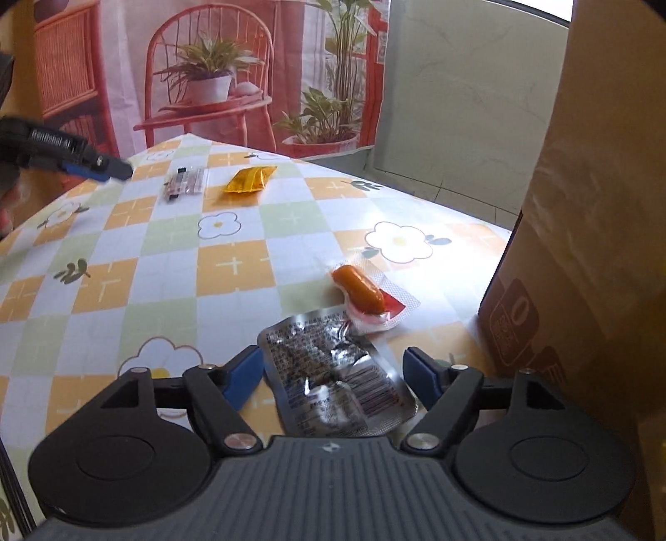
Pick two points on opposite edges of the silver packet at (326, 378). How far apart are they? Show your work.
Real span ≈ 6.1 cm
Opposite edges: (275, 396), (384, 359)
Apparent span = sqrt((384 - 275)^2 + (396 - 359)^2) = 115 px
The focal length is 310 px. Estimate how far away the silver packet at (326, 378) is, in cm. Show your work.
Depth = focal length * real span / apparent span = 310 * 6.1 / 115 = 16.4 cm
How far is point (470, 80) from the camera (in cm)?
103.5
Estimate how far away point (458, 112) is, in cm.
115.6
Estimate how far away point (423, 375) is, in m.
0.113
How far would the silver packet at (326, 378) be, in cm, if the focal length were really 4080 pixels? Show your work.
Depth = focal length * real span / apparent span = 4080 * 6.1 / 115 = 216.4 cm
